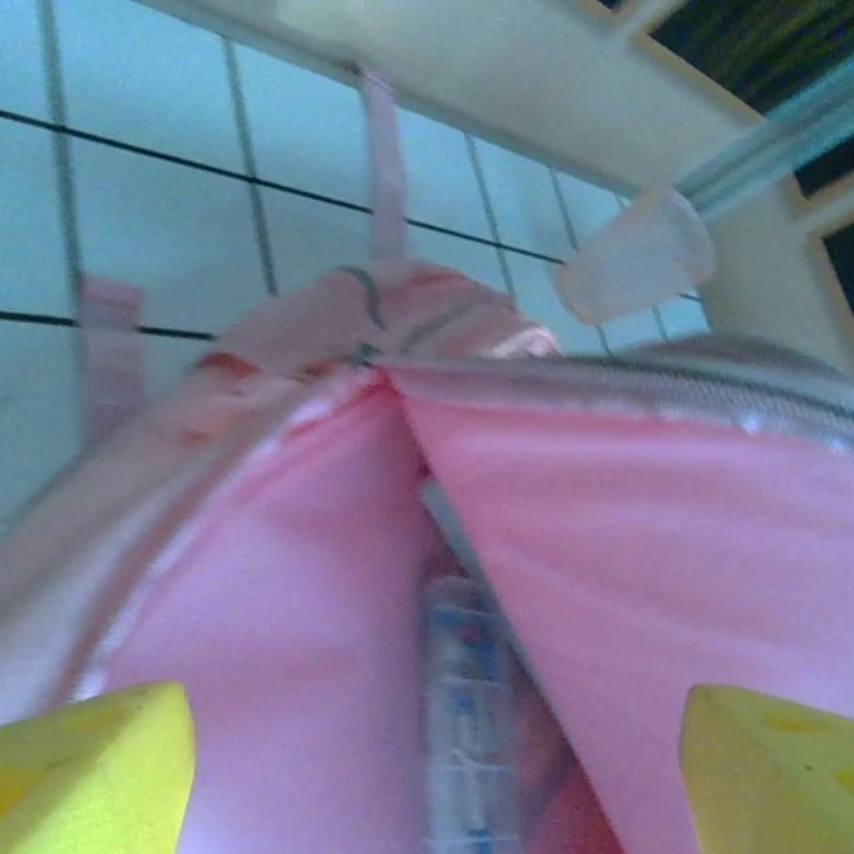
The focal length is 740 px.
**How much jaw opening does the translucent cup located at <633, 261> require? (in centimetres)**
6.8 centimetres

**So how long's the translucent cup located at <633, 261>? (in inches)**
4.4 inches

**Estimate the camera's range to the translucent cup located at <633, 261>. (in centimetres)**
51.6 centimetres

